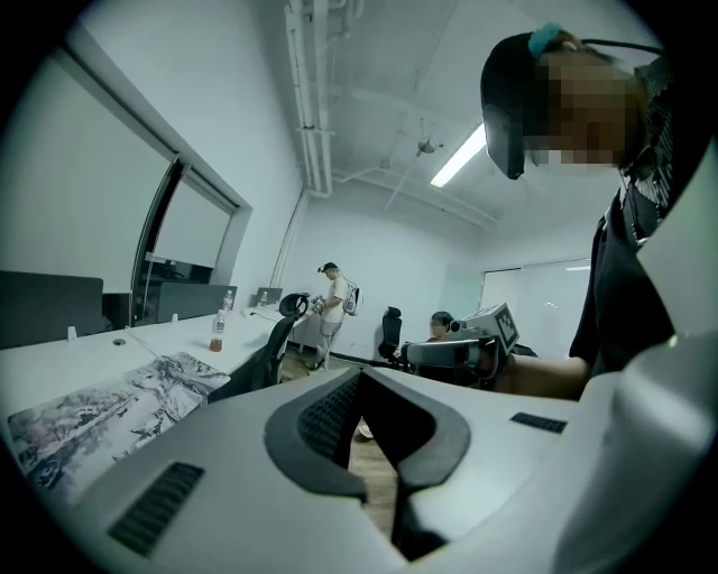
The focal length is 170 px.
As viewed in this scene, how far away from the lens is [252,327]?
120.0cm

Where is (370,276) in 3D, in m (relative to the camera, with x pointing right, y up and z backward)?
(0.221, 0.192, -2.934)

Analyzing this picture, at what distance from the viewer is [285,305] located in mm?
971

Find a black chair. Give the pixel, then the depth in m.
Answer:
(276, 339), 0.916 m

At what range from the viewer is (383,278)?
2963 millimetres

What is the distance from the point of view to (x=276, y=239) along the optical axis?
215.3 cm

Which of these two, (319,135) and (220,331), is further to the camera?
(319,135)

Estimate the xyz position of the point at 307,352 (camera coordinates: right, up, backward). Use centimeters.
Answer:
(-87.1, -113.9, -277.9)

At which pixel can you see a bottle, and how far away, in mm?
[218, 331], 689 mm

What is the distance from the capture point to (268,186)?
151.1 cm

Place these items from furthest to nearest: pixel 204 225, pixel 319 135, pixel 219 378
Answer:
pixel 319 135
pixel 204 225
pixel 219 378

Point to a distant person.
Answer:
(334,302)

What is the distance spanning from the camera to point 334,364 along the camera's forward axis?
2.686 m

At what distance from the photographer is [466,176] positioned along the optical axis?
216.3 centimetres

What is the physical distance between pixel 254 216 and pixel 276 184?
1.717 ft

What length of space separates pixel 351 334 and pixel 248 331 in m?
1.974

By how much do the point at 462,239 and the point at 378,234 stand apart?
186.7 cm

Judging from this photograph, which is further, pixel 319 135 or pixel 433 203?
pixel 433 203

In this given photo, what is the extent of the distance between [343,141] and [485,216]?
3.149 metres

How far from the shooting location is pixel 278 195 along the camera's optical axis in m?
1.804
